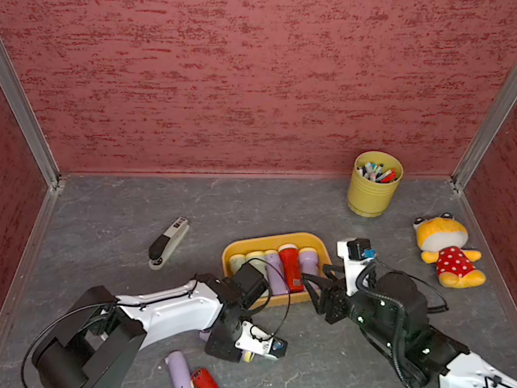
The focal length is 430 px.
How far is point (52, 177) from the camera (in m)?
1.249
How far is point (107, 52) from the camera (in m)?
0.967
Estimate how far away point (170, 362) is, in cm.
86.4
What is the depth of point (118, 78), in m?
1.019
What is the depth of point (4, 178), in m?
1.025
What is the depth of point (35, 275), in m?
1.037
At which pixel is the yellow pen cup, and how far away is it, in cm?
(374, 184), 103.2 cm
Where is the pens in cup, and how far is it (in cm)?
(376, 173), 110.2 cm
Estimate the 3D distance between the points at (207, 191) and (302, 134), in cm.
30.6
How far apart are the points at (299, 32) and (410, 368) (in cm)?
69.9
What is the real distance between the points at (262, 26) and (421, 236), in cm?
62.4
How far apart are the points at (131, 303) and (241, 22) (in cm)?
65.7
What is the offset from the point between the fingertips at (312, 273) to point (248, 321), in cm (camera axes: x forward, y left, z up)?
2.7, 12.1, -9.8
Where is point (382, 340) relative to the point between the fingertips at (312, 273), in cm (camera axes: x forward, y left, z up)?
-14.9, -8.1, -8.4
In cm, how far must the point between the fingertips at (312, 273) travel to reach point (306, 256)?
21.1
